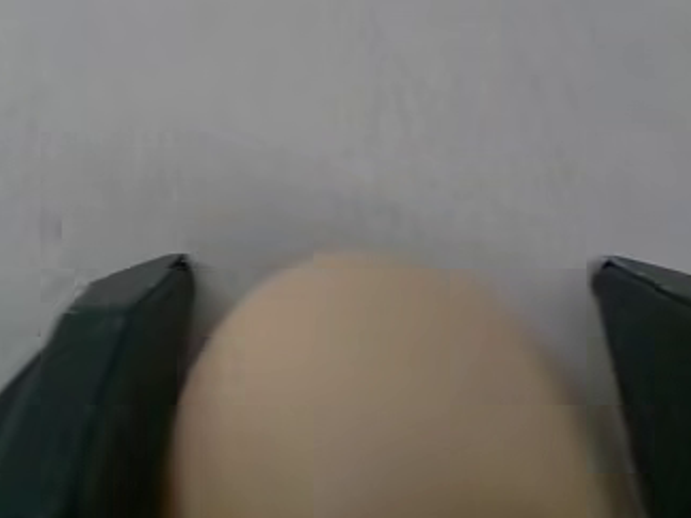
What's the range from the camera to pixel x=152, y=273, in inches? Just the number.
3.8
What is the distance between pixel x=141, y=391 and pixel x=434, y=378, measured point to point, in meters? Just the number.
0.028
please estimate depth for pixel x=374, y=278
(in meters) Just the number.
0.093
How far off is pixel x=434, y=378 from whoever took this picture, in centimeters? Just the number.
8.2
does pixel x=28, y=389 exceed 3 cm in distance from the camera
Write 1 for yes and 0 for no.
1
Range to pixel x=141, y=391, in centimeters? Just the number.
7.8
